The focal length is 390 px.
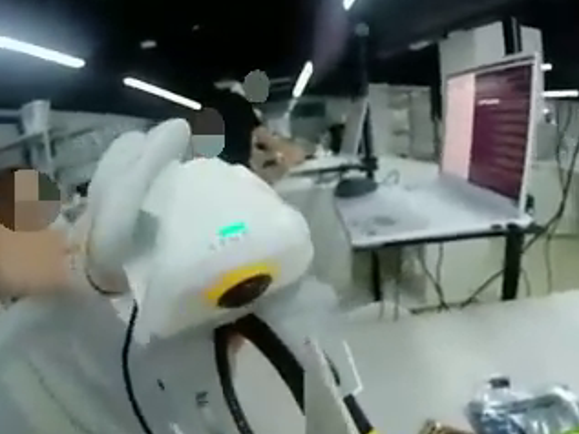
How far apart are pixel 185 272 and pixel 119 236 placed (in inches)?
1.12

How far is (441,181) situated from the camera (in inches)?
30.88

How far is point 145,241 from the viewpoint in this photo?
13.0cm

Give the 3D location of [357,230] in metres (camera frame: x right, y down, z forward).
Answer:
(0.091, 0.018, 0.518)

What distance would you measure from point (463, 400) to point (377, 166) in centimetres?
122.7

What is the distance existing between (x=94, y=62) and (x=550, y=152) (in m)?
5.519

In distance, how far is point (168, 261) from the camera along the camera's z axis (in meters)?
0.123

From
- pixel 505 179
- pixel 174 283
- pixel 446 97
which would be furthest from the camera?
pixel 446 97

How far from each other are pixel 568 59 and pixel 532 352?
552.1cm

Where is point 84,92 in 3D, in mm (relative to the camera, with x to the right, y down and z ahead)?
(-2970, -1924, 4859)

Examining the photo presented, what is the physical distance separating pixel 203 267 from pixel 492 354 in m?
0.395

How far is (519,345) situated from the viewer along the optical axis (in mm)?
390

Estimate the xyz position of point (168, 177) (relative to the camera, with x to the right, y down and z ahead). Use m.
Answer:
(-0.044, -0.015, 0.136)

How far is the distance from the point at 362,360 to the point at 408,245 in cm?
16.0

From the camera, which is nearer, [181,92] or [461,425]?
[461,425]

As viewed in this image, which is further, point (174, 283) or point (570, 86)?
point (570, 86)

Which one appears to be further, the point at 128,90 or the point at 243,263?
the point at 128,90

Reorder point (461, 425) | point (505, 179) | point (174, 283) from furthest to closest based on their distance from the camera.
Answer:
point (505, 179) → point (461, 425) → point (174, 283)

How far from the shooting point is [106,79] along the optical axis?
4.905 meters

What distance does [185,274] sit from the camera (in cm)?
12.2

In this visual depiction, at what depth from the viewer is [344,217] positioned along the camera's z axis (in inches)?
23.60

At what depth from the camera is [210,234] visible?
0.412ft

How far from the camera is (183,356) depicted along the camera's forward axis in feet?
0.534
